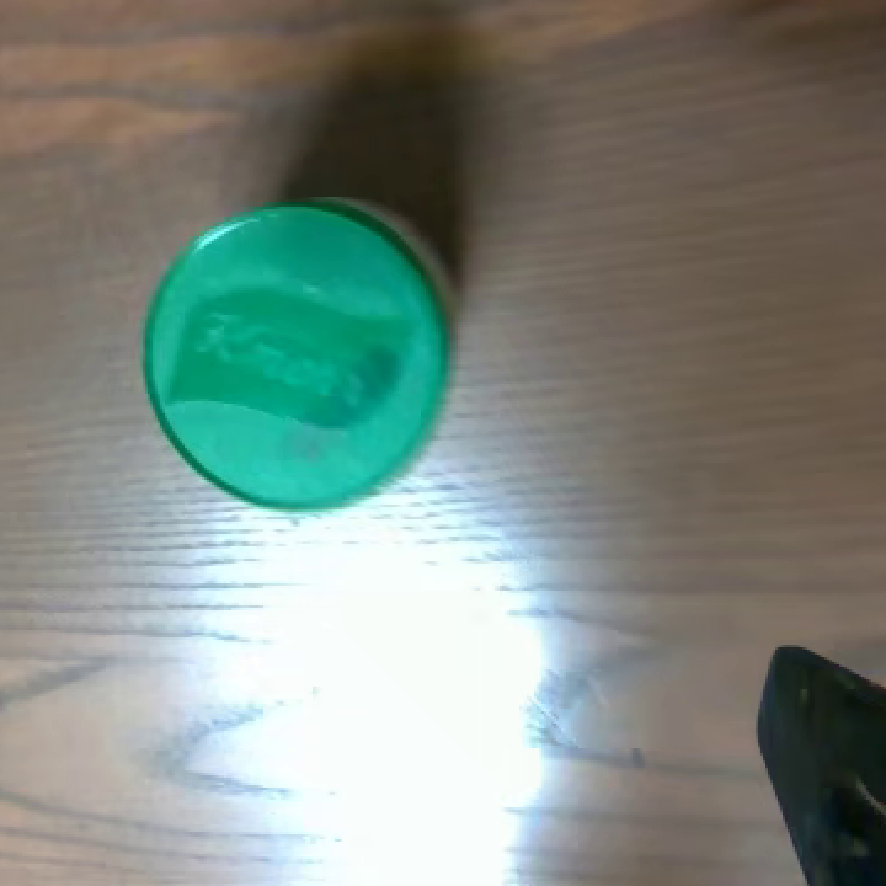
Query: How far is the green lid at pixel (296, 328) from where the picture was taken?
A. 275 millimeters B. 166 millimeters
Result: B
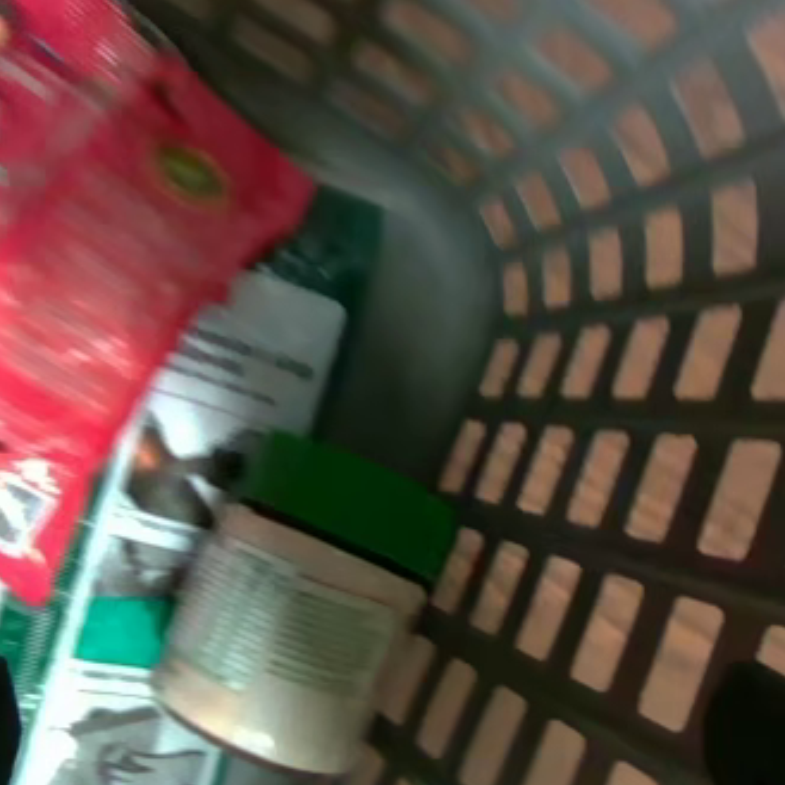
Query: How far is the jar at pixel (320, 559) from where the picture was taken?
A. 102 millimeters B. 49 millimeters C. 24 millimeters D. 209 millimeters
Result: D
